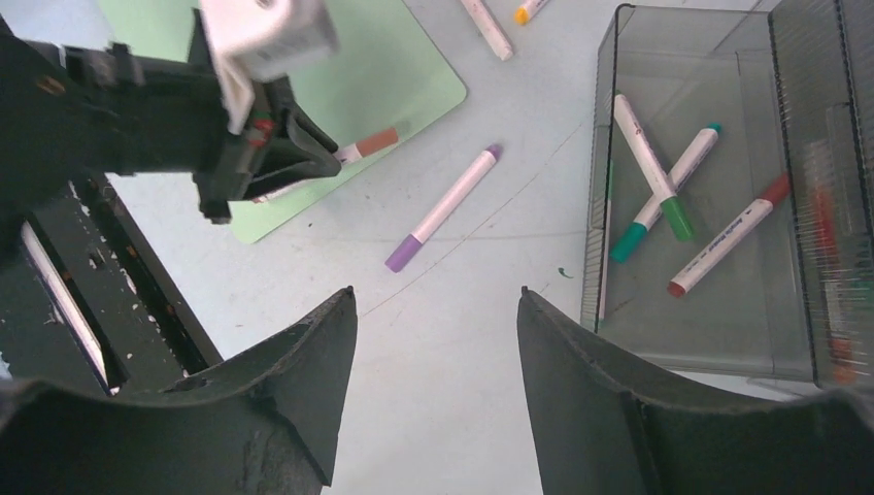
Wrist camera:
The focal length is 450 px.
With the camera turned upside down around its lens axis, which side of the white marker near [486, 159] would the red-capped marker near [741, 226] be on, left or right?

Left.

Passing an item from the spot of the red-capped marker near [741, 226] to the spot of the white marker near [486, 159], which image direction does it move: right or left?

Left.

